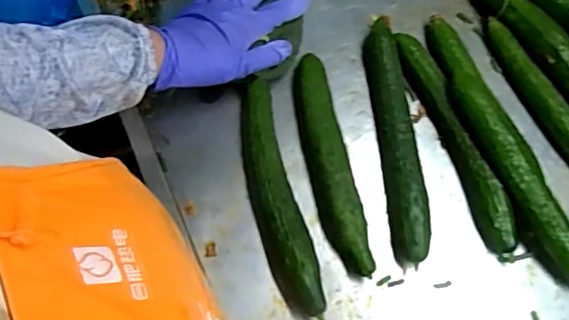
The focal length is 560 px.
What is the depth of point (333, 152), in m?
0.56
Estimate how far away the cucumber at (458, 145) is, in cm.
59.1
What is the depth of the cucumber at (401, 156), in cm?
58.7
